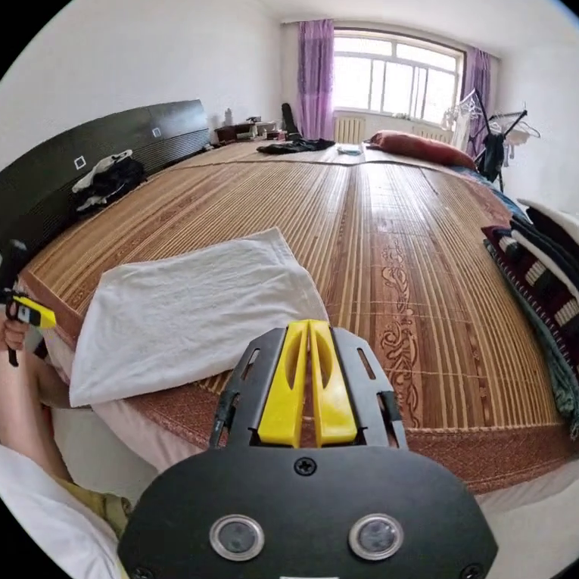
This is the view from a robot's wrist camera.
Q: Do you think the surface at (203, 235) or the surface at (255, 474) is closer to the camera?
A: surface at (255, 474)
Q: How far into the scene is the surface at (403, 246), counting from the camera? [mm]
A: 409
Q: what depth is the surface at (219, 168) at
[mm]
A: 1128
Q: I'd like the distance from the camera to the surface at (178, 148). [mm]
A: 1876
